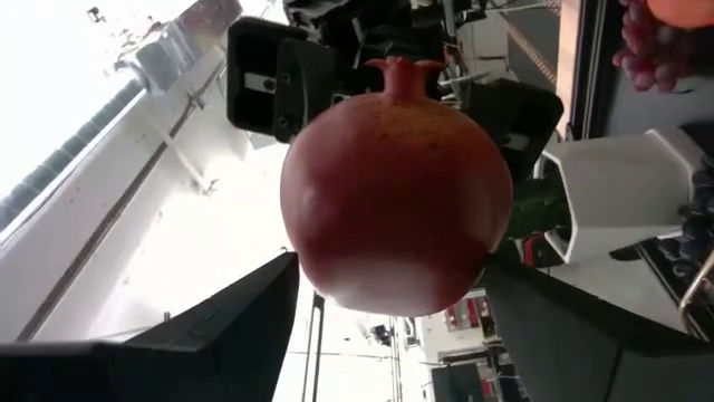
Question: Camera-wise, pixel (275, 318) or pixel (233, 190), which is closer? Tell me briefly.
Answer: Should be pixel (275, 318).

Question: I wonder if pixel (567, 246) is further away from the camera than pixel (133, 85). Return a boolean.
Answer: False

Question: Is pixel (230, 70) out past 30 cm from the camera? Return a boolean.
Answer: False

Question: If you measured straight from pixel (464, 122) to pixel (275, 318) with a ruler, what would you get? Tell me briefly.
Answer: ~7.1 cm

Question: what is distance of pixel (242, 227) to the camera
Tell me briefly.
Answer: Maybe 223.7 cm.

Question: How far does pixel (133, 85) sit from pixel (242, 227)? Tell me briefly.
Answer: Just about 115.5 cm.

Question: Determine whether pixel (464, 122) is located at a distance greater than 20 cm from the camera. Return a boolean.
Answer: False

Question: How far is pixel (567, 246) located from pixel (233, 190)? Tell me briefly.
Answer: Around 199.4 cm.

